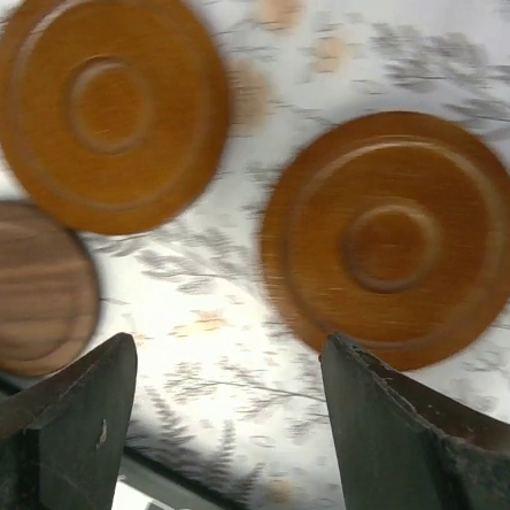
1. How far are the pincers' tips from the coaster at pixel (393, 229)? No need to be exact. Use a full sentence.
The coaster at pixel (393, 229) lies roughly 10 cm from the fingertips.
